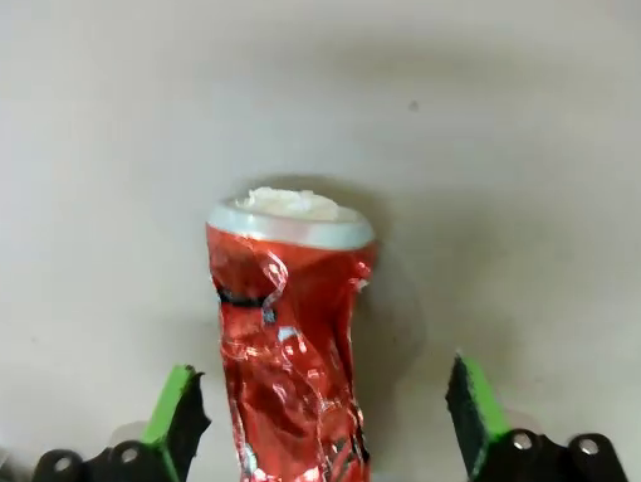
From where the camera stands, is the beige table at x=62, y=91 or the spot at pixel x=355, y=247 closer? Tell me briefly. The spot at pixel x=355, y=247 is closest.
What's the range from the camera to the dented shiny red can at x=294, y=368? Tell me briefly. 133 millimetres from the camera.
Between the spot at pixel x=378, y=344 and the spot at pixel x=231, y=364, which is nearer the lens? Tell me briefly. Going with the spot at pixel x=231, y=364.
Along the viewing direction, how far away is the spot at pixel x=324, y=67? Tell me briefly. Roughly 150 millimetres from the viewpoint.
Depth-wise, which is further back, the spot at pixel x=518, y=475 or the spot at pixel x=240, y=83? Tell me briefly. the spot at pixel x=240, y=83
